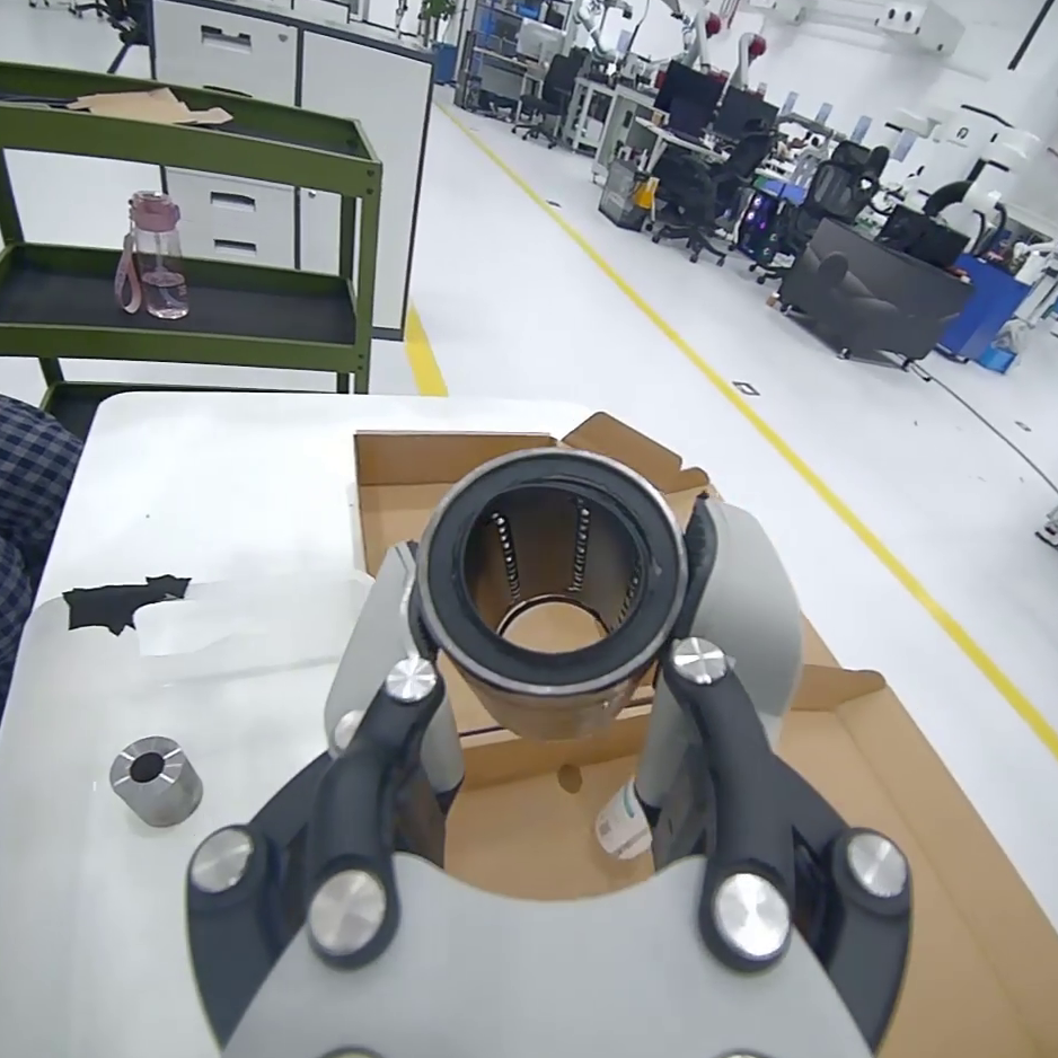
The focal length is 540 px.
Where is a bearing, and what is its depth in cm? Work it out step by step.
Pixel: (547, 693)
Edges: (461, 673), (650, 485)
Size in the image = sqrt((650 - 461)**2 + (673 - 485)**2) = 267 px
True size ~ 5.2 cm
Distance = focal length * true size / size in the image = 540 * 5.2 / 267 = 10.5 cm
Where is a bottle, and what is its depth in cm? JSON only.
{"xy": [625, 829], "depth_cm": 35.4}
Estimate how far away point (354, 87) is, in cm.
148.3
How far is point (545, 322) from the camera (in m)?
2.46
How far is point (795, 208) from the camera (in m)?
4.22
